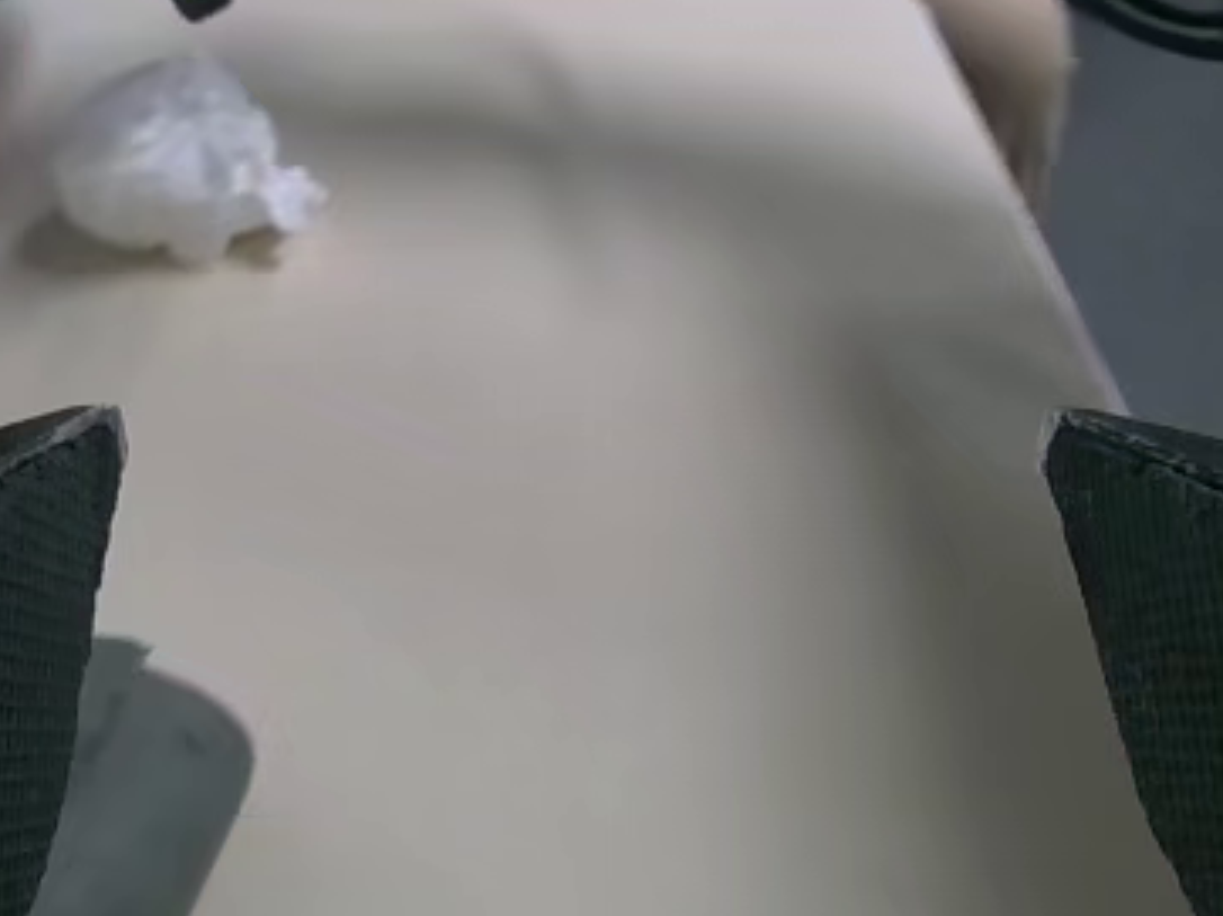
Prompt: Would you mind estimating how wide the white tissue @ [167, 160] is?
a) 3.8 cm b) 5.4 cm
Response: b) 5.4 cm

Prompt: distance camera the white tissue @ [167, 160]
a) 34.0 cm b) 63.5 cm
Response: a) 34.0 cm

